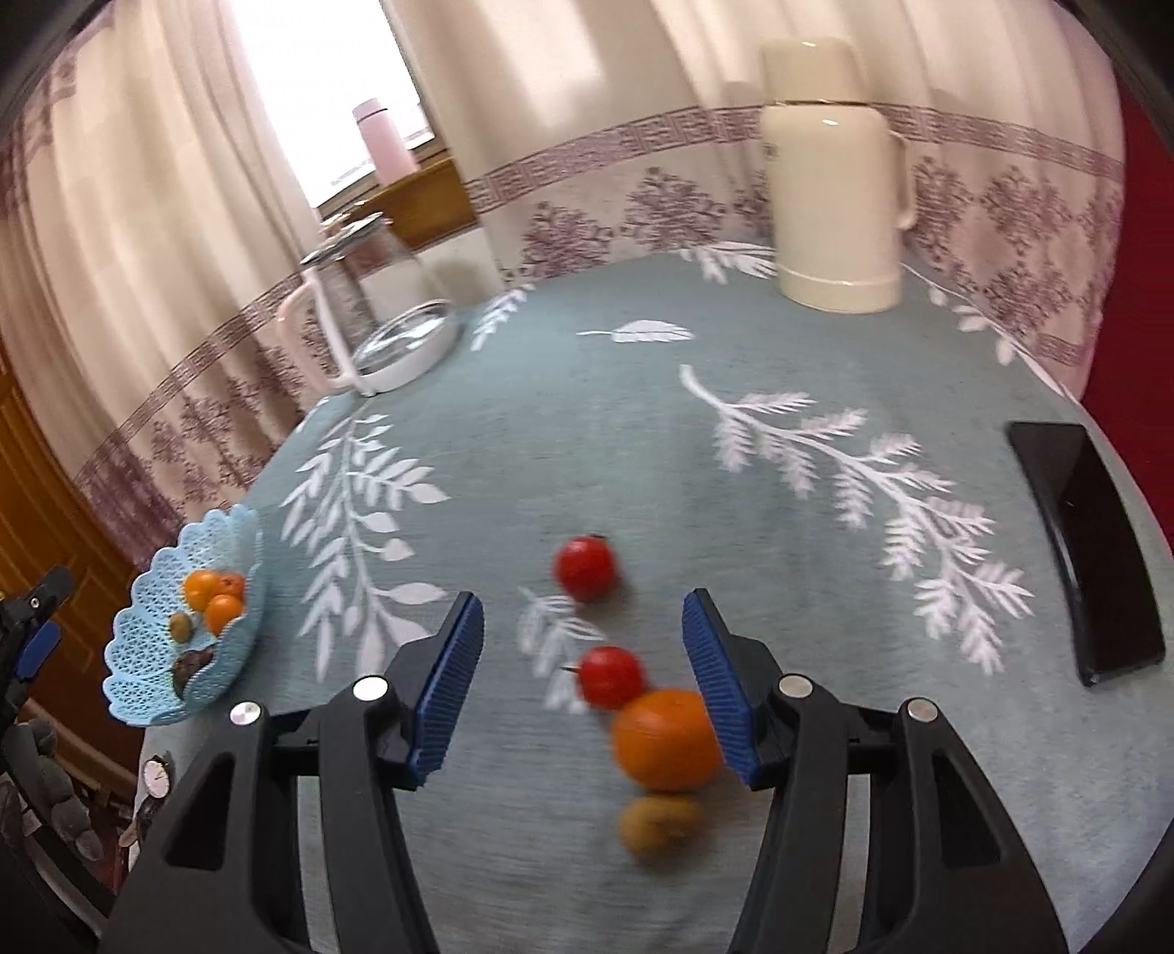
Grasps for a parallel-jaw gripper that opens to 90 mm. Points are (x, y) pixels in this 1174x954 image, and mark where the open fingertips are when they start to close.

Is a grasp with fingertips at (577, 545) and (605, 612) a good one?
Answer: Yes

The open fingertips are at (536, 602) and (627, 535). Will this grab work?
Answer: Yes

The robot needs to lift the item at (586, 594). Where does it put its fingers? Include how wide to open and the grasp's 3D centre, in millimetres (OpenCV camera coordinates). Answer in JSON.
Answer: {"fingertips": [[531, 614], [649, 541]], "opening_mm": 67, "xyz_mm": [3, 45, 213]}

